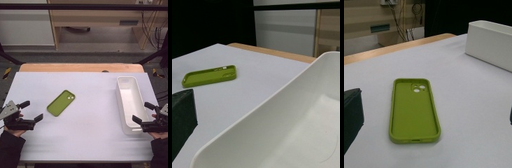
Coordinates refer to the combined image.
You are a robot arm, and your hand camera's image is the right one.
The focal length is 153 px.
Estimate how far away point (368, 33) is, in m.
1.475
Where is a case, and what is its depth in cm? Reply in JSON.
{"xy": [414, 109], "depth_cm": 26.7}
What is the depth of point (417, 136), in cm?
22.2
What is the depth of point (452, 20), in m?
1.290
